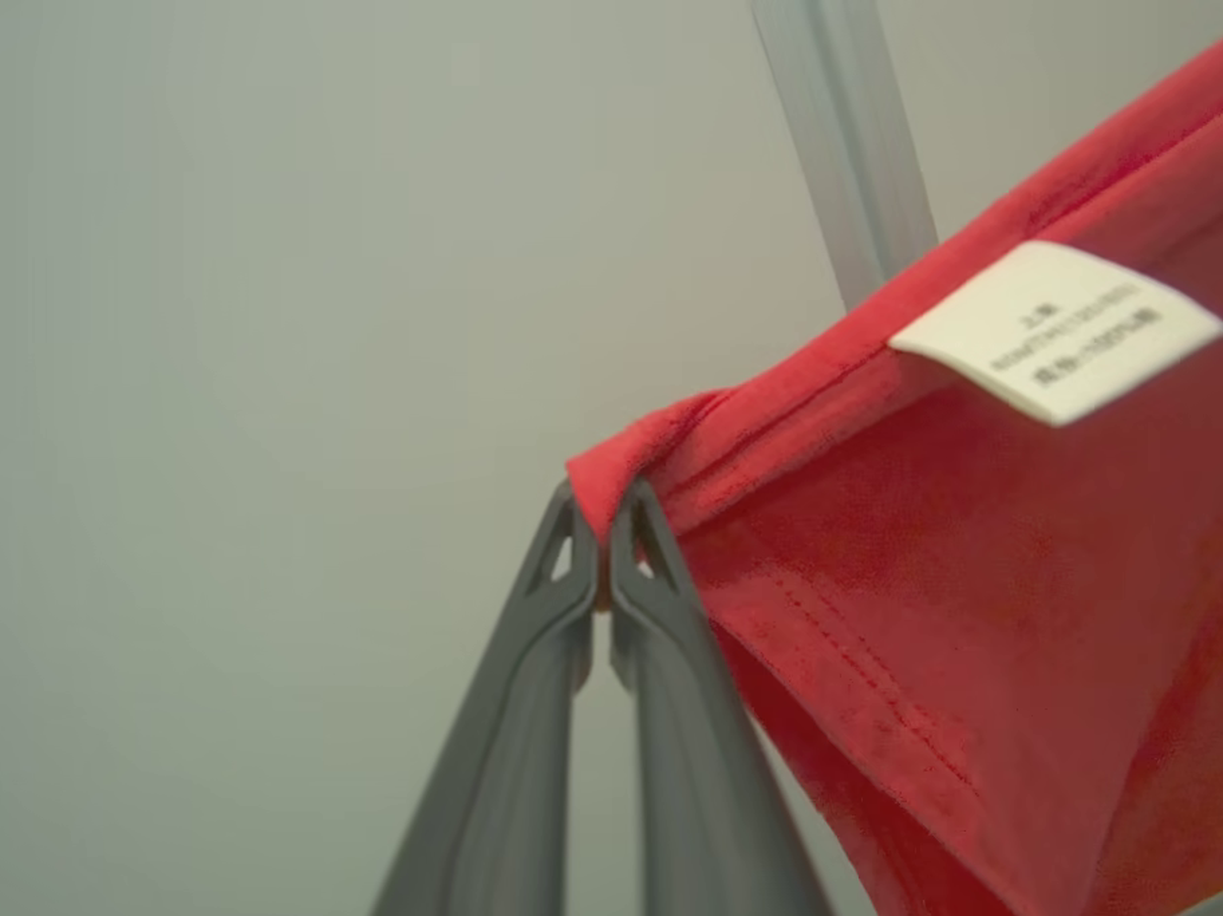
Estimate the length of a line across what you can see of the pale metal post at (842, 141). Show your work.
Real size ≈ 7.6 cm
Edges: (799, 155), (908, 122)
Size in the image = √((908 - 799)² + (155 - 122)²) = 114 px
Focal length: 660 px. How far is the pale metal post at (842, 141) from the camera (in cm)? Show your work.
Distance = focal length · real size / size in the image = 660 · 7.6 / 114 = 44.0 cm
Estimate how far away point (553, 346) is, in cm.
42.2
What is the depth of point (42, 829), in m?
0.450
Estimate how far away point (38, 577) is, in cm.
41.1
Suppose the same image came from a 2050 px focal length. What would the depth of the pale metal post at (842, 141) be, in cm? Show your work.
Distance = focal length · real size / size in the image = 2050 · 7.6 / 114 = 136.7 cm
